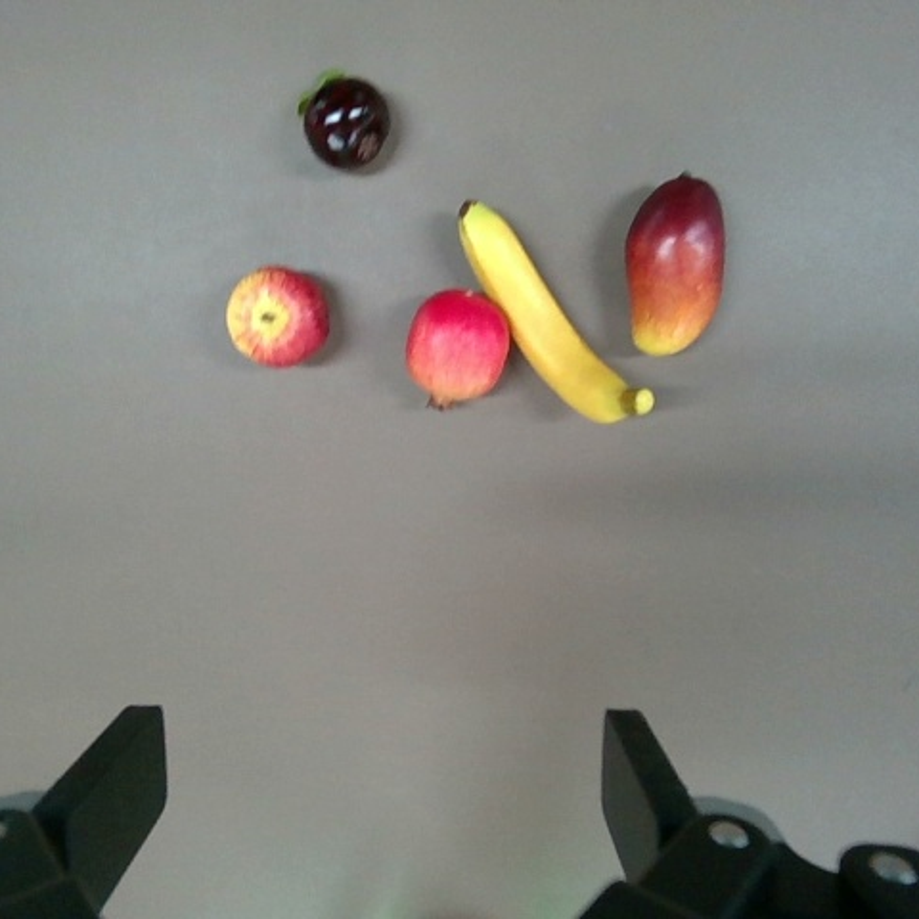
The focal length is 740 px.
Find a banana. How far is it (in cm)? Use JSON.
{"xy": [550, 343], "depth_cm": 53.4}
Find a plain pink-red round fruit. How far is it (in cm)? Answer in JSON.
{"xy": [456, 349], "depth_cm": 50.8}
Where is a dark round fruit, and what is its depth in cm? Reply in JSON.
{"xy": [345, 115], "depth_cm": 50.1}
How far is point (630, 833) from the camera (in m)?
0.130
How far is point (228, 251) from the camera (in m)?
0.573
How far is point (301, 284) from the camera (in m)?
0.524
